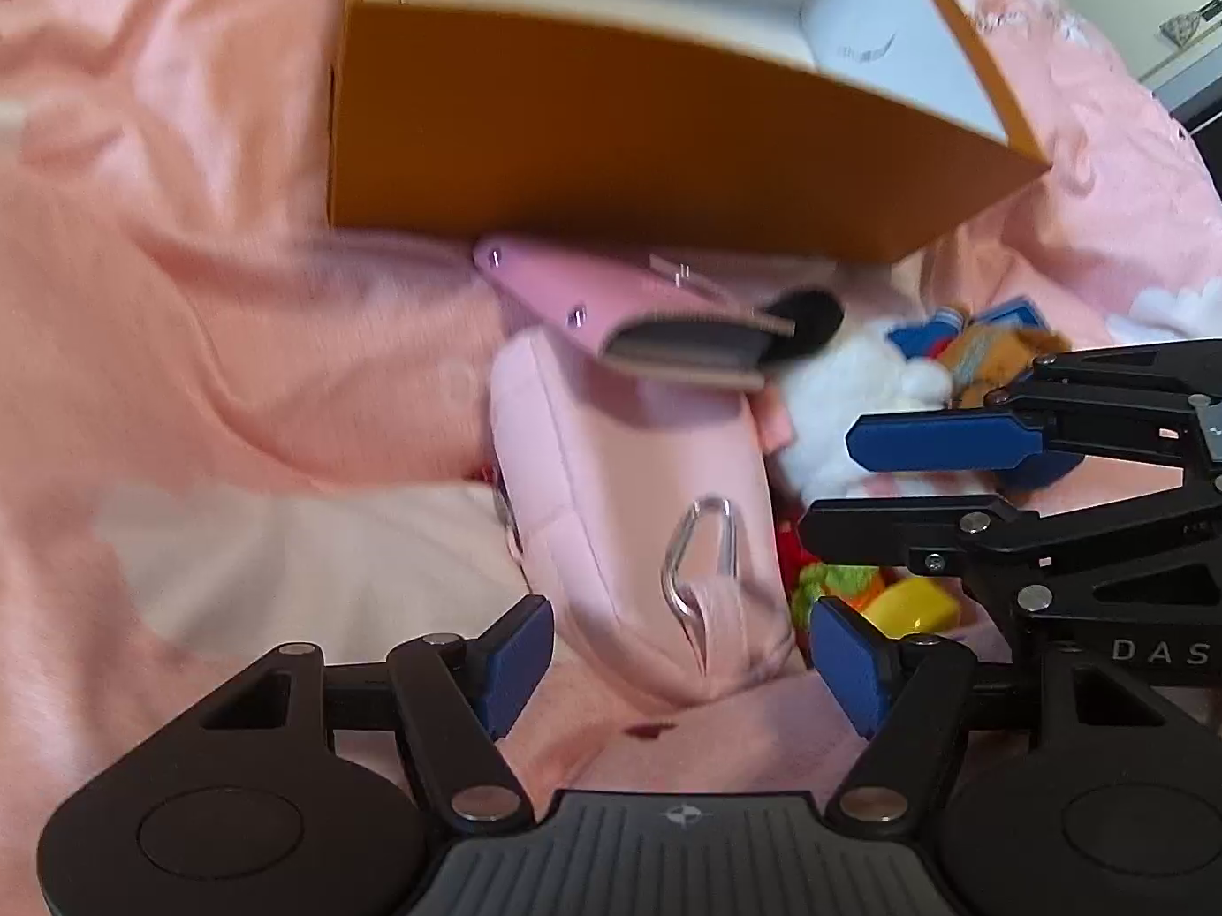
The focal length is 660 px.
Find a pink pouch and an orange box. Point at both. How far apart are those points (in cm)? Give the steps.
Pink pouch: at (618, 312), depth: about 17.6 cm
Orange box: at (731, 56), depth: about 16.0 cm
Offset in the image plane: about 7.8 cm
Depth offset = 17.6 - 16.0 = 1.6 cm
Distance = sqrt(offset in the image plane^2 + depth offset^2) = sqrt(7.8^2 + 1.6^2) = 8.0 cm
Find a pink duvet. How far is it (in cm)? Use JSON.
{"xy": [171, 324], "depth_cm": 14.8}
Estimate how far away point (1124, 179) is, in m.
0.333
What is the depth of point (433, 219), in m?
0.203
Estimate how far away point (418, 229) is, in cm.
20.5
